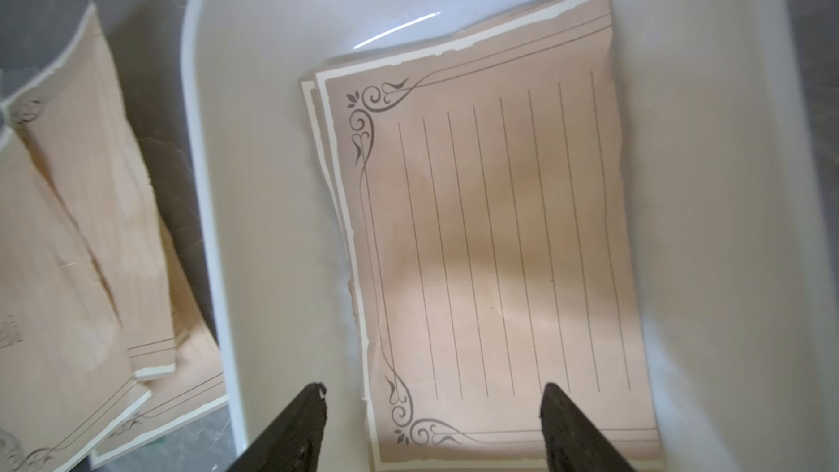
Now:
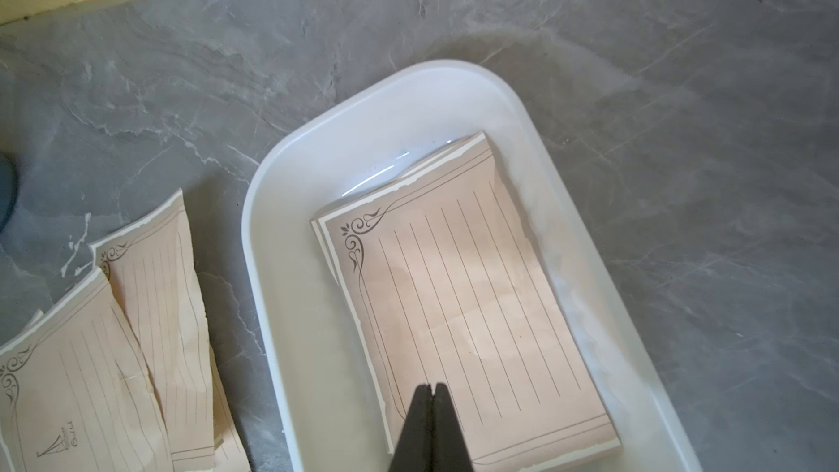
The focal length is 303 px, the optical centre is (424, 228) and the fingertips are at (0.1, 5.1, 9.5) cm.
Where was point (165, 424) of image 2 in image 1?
[118, 317]
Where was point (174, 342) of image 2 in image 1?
[115, 218]
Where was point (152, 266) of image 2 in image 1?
[76, 125]
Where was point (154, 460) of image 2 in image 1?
[109, 356]
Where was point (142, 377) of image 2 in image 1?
[84, 264]
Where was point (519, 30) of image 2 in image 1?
out of view
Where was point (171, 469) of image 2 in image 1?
[129, 366]
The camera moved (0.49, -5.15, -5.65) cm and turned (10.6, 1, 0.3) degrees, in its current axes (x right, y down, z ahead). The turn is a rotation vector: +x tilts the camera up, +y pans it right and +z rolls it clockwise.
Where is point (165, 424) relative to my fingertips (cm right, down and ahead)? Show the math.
Match in image 1: (118, 317)
Lens distortion: small
Corrected for the turn = (118, 317) rotated by (-10.6, -1, -0.3) degrees = (83, 386)
Parallax in x = 83 - 165 = -82 px
Pixels from centre = 83 - 424 = -341 px
Depth = (focal length × move right - pixels from centre × move ahead) / parallax = (303 × 0.49 - (-341) × (-5.65)) / (-82) = (148.47 - 1926.65) / (-82) = -1778.18 / (-82) = 21.7 cm
Right of the camera ≈ -18.7 cm
Down from the camera ≈ 13.1 cm
Offset = (right, down, depth) - fingertips = (-18.7, 13.1, 21.7) - (0.1, 5.1, 9.5) = (-18.8, 8.0, 12.2) cm
Is that point where the fingertips would close? no
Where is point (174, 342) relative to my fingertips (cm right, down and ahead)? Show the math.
Match in image 1: (115, 218)
Lens distortion: small
Corrected for the turn = (115, 218) rotated by (-10.6, -1, -0.3) degrees = (100, 276)
Parallax in x = 100 - 174 = -74 px
Pixels from centre = 100 - 424 = -324 px
Depth = (focal length × move right - pixels from centre × move ahead) / parallax = (303 × 0.49 - (-324) × (-5.65)) / (-74) = (148.47 - 1830.6) / (-74) = -1682.13 / (-74) = 22.7 cm
Right of the camera ≈ -18.8 cm
Down from the camera ≈ 8.0 cm
Offset = (right, down, depth) - fingertips = (-18.8, 8.0, 22.7) - (0.1, 5.1, 9.5) = (-18.9, 2.9, 13.2) cm
Is that point where the fingertips would close? no
